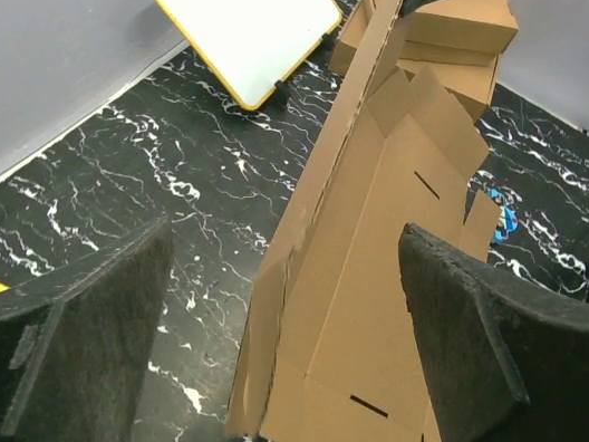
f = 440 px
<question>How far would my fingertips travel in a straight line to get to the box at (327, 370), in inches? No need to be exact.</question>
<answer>11</answer>
